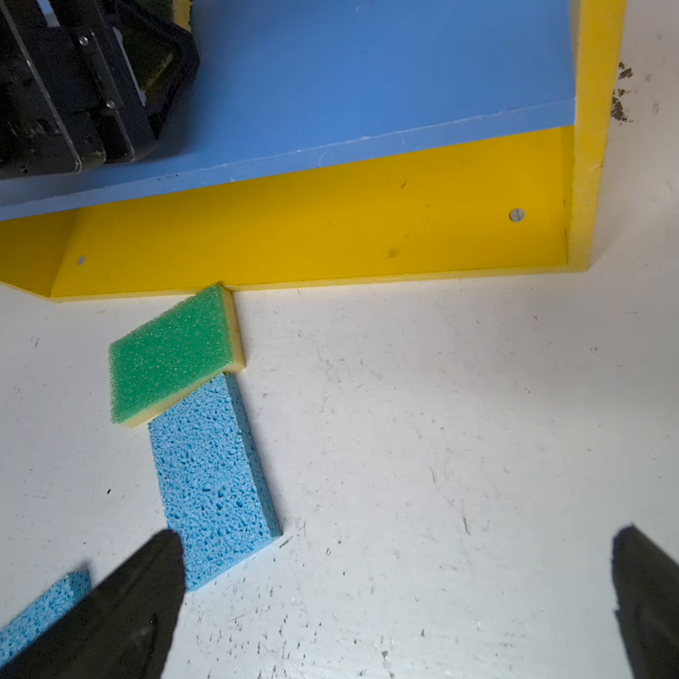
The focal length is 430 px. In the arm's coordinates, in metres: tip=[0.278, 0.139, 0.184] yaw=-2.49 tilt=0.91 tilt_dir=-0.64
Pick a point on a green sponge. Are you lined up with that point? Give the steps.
Green sponge: pixel (185, 348)
Spot straight below the gripper: (496, 514)
Gap right in the image ≈ -0.228 m
Gap up in the image ≈ 0.111 m
Image right, in the arm's axes = (cos(yaw), sin(yaw)) = (cos(-2.49), sin(-2.49)) = (-0.795, -0.606)
Image up, in the arm's axes = (-sin(yaw), cos(yaw)) = (0.606, -0.795)
Move = gap right × image right + gap up × image up = -0.228 × (-0.795, -0.606) + 0.111 × (0.606, -0.795) = (0.249, 0.050) m
Goal = tip + move = (0.278, 0.139) + (0.249, 0.050) = (0.527, 0.189) m
Length of the move = √(0.249² + 0.050²) = 0.254 m
Lined up (within 0.02 m)? 0.254 ≥ 0.02, so no
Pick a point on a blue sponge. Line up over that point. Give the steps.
Blue sponge: pixel (211, 478)
Spot straight below the gripper: (496, 514)
Gap right in the image ≈ -0.193 m
Gap up in the image ≈ 0.022 m
Image right, in the arm's axes = (cos(yaw), sin(yaw)) = (cos(-2.49), sin(-2.49)) = (-0.795, -0.606)
Image up, in the arm's axes = (-sin(yaw), cos(yaw)) = (0.606, -0.795)
Move = gap right × image right + gap up × image up = -0.193 × (-0.795, -0.606) + 0.022 × (0.606, -0.795) = (0.167, 0.099) m
Goal = tip + move = (0.278, 0.139) + (0.167, 0.099) = (0.445, 0.238) m
Length of the move = √(0.167² + 0.099²) = 0.194 m
Lined up to begin with (within 0.02 m)? 0.194 ≥ 0.02, so no
